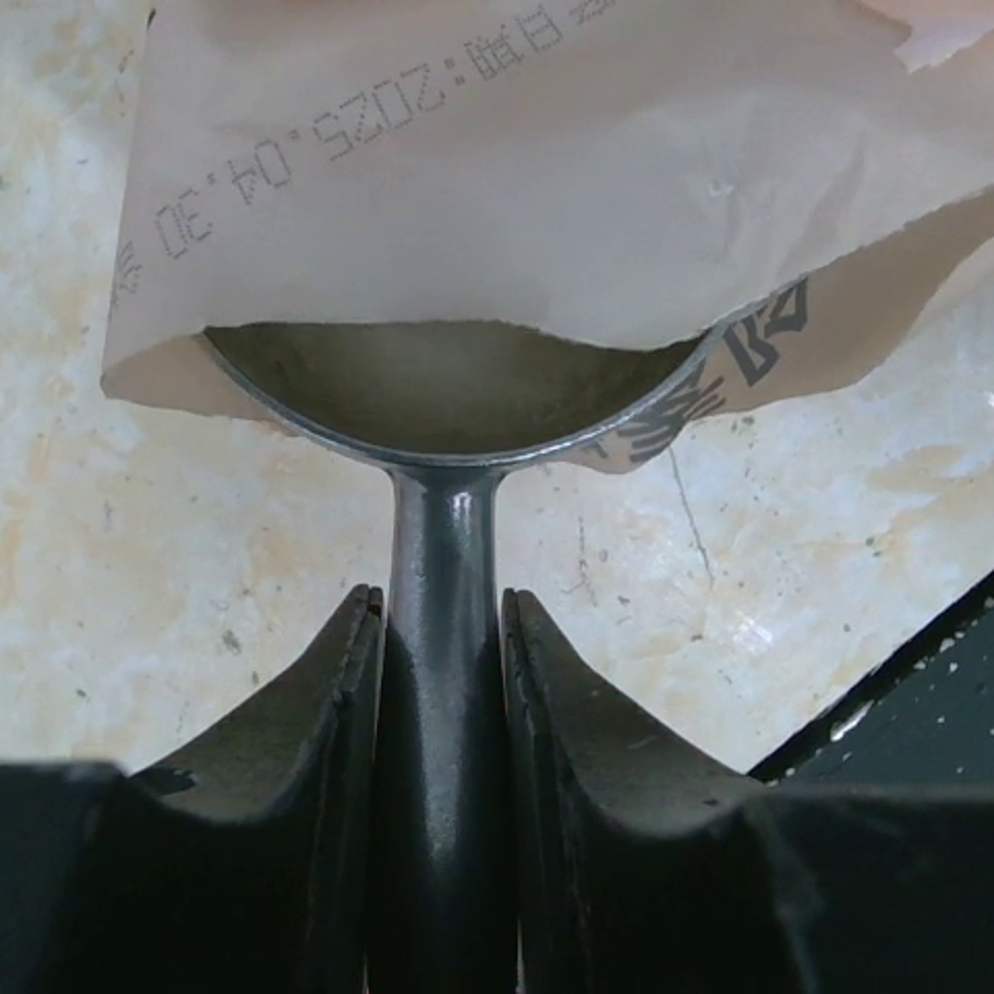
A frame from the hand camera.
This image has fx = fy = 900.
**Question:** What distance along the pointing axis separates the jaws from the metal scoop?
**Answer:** About 0.9cm.

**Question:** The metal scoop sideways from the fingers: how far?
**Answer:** Left by 0.4cm.

